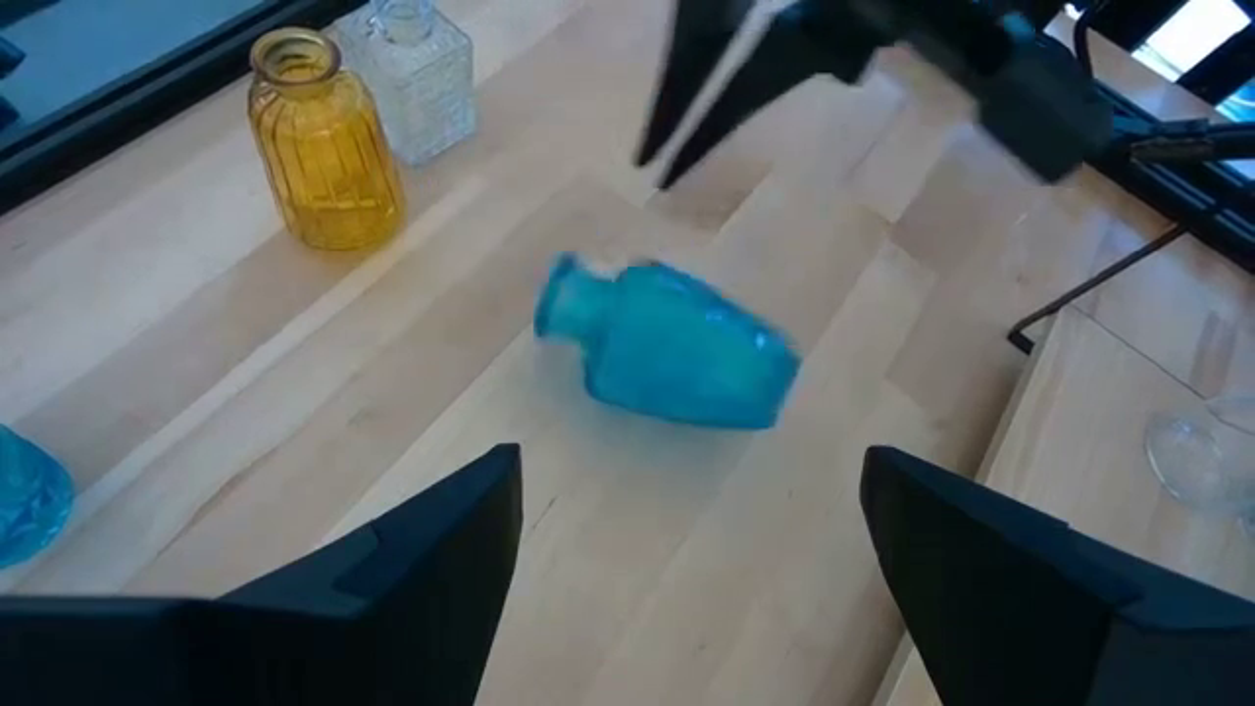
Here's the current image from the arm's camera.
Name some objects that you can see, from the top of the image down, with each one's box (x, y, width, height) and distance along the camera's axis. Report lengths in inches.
1. clear glass bottle: [333, 0, 144, 167], 13.2 in
2. amber glass bottle: [249, 27, 155, 222], 12.1 in
3. blue glass bottle: [533, 253, 267, 176], 11.3 in
4. clear drinking glass: [1145, 396, 110, 137], 14.7 in
5. blue glass bottle: [0, 426, 73, 141], 10.2 in

